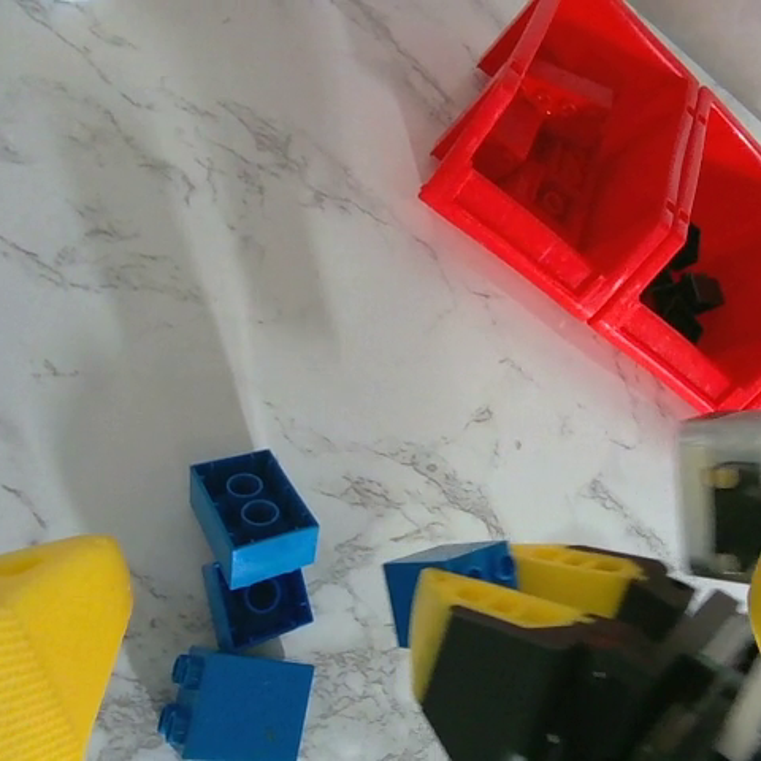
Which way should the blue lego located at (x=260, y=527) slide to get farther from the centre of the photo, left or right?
left
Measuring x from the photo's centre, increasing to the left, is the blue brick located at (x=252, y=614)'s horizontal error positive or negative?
positive
